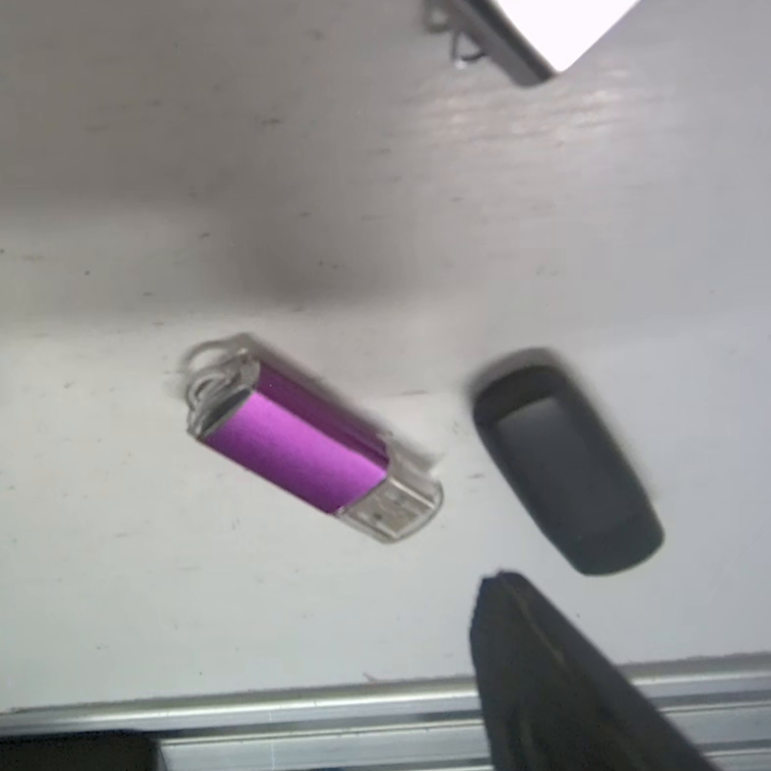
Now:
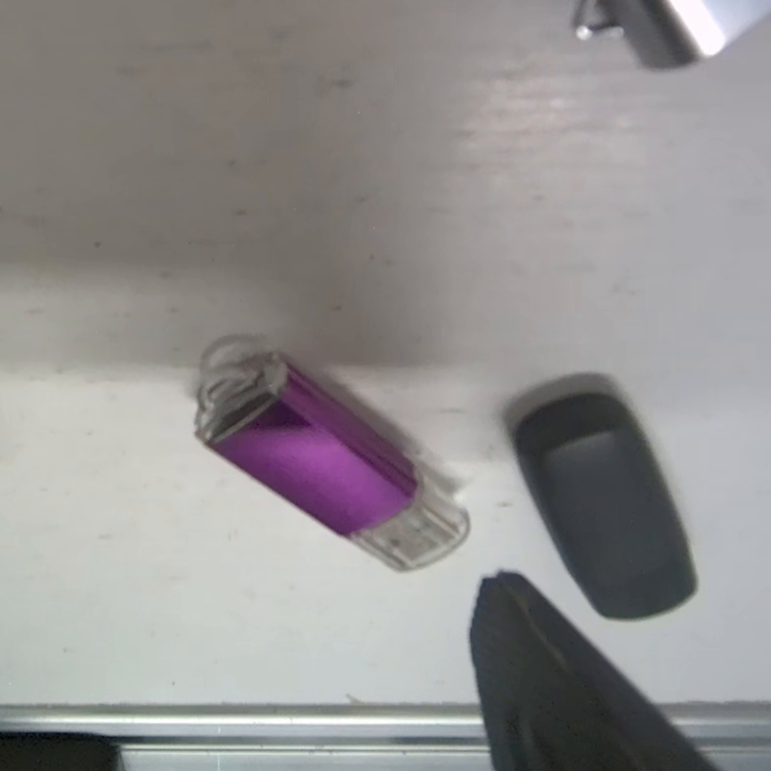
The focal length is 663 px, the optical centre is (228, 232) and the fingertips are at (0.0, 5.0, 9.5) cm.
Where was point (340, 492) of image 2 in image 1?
[321, 474]
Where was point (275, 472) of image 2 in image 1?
[260, 458]
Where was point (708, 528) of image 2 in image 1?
[666, 482]
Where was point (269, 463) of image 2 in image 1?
[254, 451]
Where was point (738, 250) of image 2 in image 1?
[639, 227]
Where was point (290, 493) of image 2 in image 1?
[277, 477]
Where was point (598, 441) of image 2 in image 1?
[545, 406]
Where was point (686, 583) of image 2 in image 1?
[653, 536]
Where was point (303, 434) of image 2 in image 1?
[281, 423]
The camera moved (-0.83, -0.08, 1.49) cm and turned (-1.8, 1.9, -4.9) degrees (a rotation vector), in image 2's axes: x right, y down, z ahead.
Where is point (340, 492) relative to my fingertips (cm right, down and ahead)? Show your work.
Same point in image 1: (321, 474)
Lens distortion: small
Corrected for the turn = (321, 474) rotated by (1.8, -1.9, 4.9) degrees = (278, 456)
Disparity in x = 278 - 340 = -62 px
Pixels from centre = 278 - 228 = 50 px
Depth = (focal length * move right - pixels from centre * move ahead) / disparity = (663 * (-0.83) - 50 * 1.49) / (-62) = (-550.29 - 74.5) / (-62) = -624.79 / (-62) = 10.1 cm
Right of the camera ~ 1.7 cm
Down from the camera ~ 3.7 cm
Offset = (right, down, depth) - fingertips = (1.7, 3.7, 10.1) - (0.0, 5.0, 9.5) = (1.7, -1.3, 0.6) cm
Between the fingers? maybe
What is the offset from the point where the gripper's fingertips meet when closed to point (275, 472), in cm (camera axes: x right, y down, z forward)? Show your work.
Same point in image 1: (260, 458)
Lens distortion: small
Corrected for the turn = (260, 458) rotated by (1.8, -1.9, 4.9) degrees = (219, 436)
Disparity in x = 219 - 275 = -56 px
Pixels from centre = 219 - 228 = -9 px
Depth = (focal length * move right - pixels from centre * move ahead) / disparity = (663 * (-0.83) - (-9) * 1.49) / (-56) = (-550.29 - (-13.41)) / (-56) = -536.88 / (-56) = 9.6 cm
Right of the camera ~ 0.7 cm
Down from the camera ~ 3.2 cm
Offset = (right, down, depth) - fingertips = (0.7, 3.2, 9.6) - (0.0, 5.0, 9.5) = (0.7, -1.8, 0.1) cm
Between the fingers? maybe
